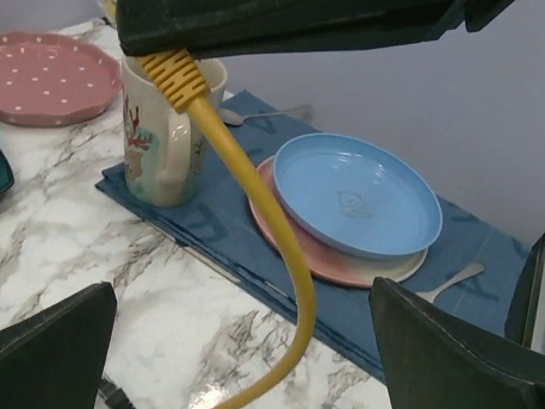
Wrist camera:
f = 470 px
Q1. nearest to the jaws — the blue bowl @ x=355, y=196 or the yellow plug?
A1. the yellow plug

